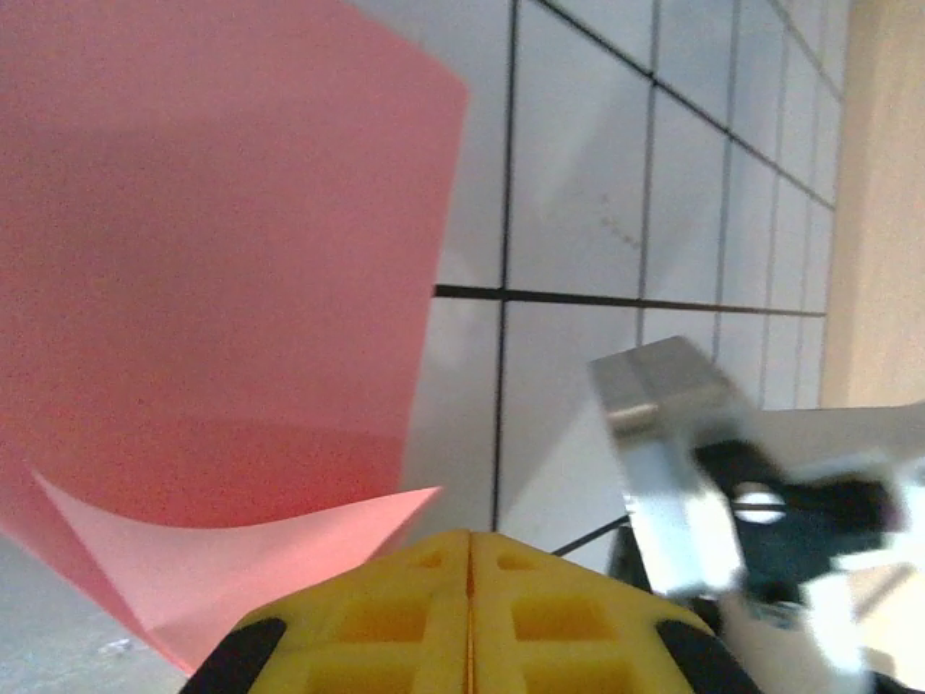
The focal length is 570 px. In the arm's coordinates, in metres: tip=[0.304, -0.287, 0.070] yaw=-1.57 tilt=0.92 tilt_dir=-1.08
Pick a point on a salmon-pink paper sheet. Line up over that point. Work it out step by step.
Salmon-pink paper sheet: pixel (226, 169)
Spot straight below the gripper: (275, 484)
Error right in the picture ~ -0.010 m
Error up in the picture ~ 0.070 m
Picture right, in the arm's axes = (cos(yaw), sin(yaw)) = (cos(-1.57), sin(-1.57)) = (0.001, -1.000)
Picture up, in the arm's axes = (-sin(yaw), cos(yaw)) = (1.000, 0.001)
Move = error right * picture right + error up * picture up = -0.010 * (0.001, -1.000) + 0.070 * (1.000, 0.001) = (0.070, 0.010) m
New position = tip + move = (0.304, -0.287) + (0.070, 0.010) = (0.374, -0.277) m
Distance to move = sqrt(0.070**2 + 0.010**2) = 0.071 m
Lined up before the move (within 0.02 m)? 0.071 >= 0.02, so no
